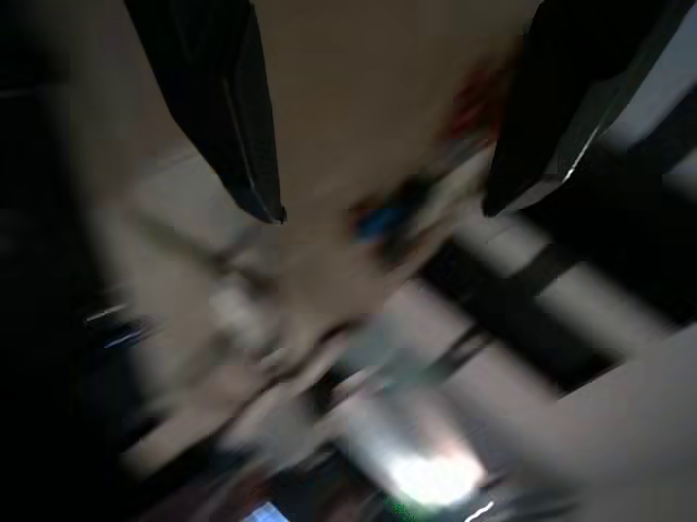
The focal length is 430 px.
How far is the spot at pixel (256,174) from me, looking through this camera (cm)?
Roughly 8.3 cm from the viewpoint.
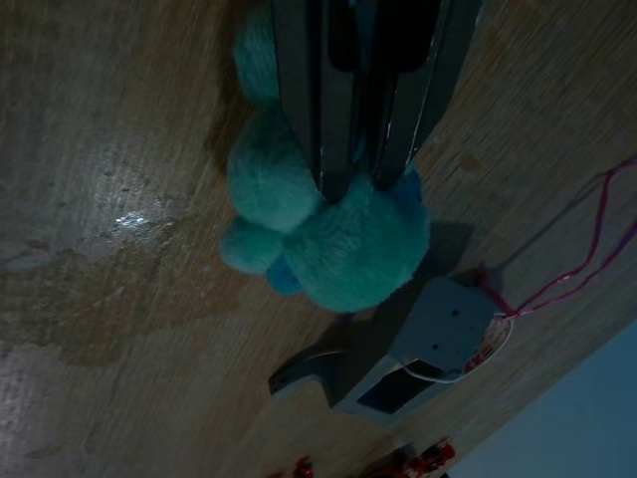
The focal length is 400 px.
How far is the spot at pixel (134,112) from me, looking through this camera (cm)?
Roughly 11.3 cm from the viewpoint.
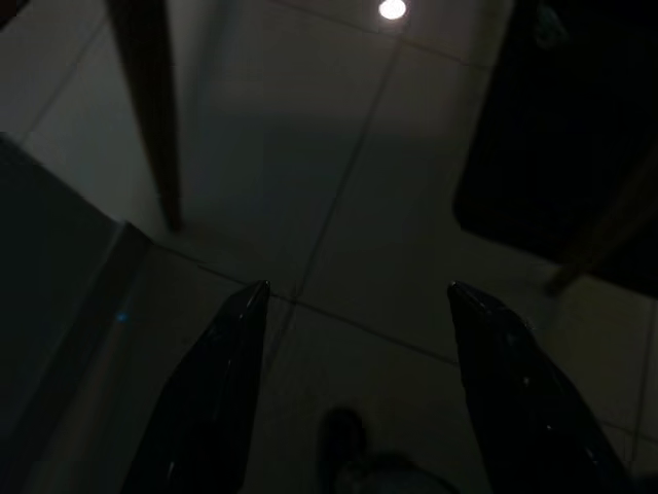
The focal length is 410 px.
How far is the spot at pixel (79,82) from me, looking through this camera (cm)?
Roughly 81.3 cm from the viewpoint.
